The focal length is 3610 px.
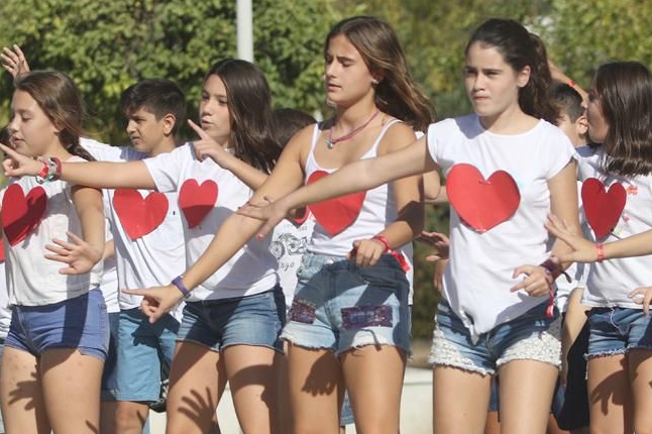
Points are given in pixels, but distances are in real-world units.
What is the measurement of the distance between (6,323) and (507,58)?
5794 millimetres

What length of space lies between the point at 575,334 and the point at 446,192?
11.6 feet

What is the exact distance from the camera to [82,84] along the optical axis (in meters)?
35.2

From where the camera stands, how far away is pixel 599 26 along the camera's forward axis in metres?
34.6

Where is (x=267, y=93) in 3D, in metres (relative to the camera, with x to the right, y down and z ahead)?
(-0.22, -0.47, 13.59)

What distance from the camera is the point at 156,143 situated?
16070 millimetres

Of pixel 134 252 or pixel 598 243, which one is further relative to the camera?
pixel 134 252

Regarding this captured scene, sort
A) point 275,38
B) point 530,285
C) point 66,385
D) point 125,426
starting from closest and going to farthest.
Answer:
point 530,285
point 66,385
point 125,426
point 275,38

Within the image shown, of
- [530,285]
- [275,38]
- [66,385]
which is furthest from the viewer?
[275,38]

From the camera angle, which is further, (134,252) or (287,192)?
(134,252)

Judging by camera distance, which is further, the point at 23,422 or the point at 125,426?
the point at 125,426

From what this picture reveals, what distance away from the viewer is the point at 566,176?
36.8 ft

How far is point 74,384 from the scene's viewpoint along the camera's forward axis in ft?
41.4

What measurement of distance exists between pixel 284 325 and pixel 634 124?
1534 millimetres

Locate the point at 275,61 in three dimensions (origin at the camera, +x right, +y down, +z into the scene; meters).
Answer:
(-0.50, -1.53, 35.49)

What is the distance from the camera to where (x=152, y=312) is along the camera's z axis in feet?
38.1

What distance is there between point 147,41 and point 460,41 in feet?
66.2

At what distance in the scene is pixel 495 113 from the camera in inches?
445

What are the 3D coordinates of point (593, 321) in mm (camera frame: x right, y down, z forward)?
(997, 389, 13432)

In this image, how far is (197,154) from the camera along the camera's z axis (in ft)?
43.4

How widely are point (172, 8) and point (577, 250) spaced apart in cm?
2445

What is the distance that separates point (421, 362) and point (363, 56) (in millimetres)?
30859

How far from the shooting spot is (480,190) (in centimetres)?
1113
